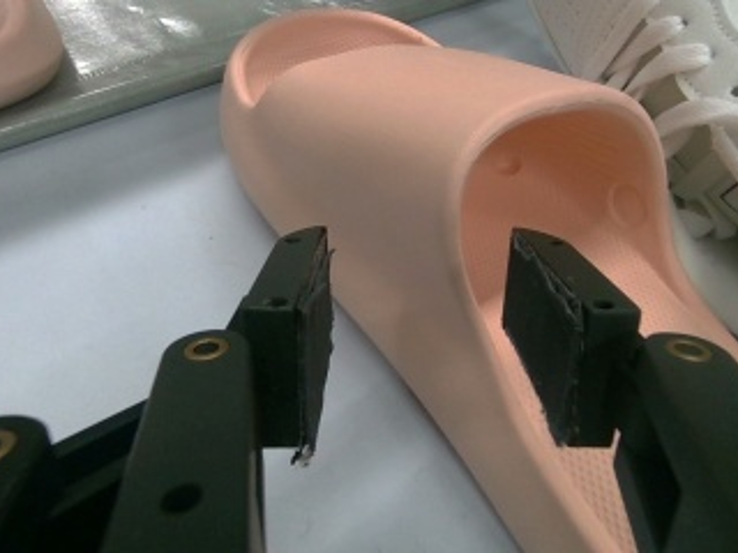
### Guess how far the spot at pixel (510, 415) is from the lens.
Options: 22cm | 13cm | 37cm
13cm

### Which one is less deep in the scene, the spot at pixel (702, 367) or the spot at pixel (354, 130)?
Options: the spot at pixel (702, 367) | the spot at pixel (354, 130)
the spot at pixel (702, 367)

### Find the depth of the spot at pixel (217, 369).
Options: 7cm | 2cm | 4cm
7cm

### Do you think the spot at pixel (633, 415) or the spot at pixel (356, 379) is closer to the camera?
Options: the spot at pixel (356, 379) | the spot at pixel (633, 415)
the spot at pixel (633, 415)

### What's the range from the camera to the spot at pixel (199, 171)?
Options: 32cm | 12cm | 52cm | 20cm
20cm

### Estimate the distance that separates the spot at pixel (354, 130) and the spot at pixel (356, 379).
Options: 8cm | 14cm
8cm

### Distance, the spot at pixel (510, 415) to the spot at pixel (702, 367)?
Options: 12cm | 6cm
6cm

